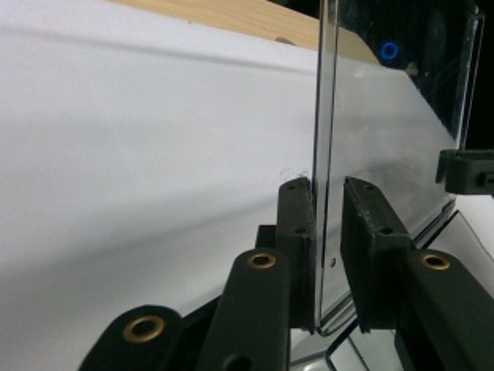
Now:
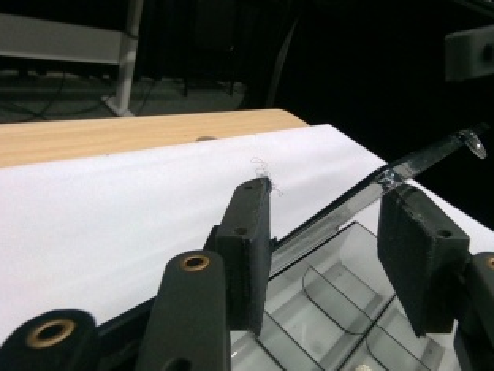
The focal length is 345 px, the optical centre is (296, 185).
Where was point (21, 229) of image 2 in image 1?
[86, 95]
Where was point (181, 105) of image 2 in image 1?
out of view
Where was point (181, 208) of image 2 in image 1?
[270, 129]
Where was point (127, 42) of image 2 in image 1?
out of view
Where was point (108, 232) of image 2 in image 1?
[192, 136]
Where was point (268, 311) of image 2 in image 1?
hidden
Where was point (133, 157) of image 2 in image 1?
[220, 38]
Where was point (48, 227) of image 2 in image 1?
[120, 104]
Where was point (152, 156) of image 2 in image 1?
[240, 44]
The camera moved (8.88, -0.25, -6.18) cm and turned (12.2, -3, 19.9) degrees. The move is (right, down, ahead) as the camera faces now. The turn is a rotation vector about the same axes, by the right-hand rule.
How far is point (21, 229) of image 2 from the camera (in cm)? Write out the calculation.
Same point in image 1: (86, 95)
Lens distortion: small
Corrected for the turn = (86, 95) rotated by (-12.2, 3, -19.9) degrees = (107, 240)
Disparity in x = 107 − 21 = 86 px
Pixels from centre = 107 − 296 = -189 px
Depth = (focal length × move right − pixels from centre × move ahead) / disparity = (345 × 8.88 − (-189) × (-6.18)) / 86 = (3063.6 − 1168.02) / 86 = 1895.58 / 86 = 22.0 cm
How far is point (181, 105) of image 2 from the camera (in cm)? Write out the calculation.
Same point in image 1: out of view, so can't triangulate
Depth by eye ≈ 205.2 cm
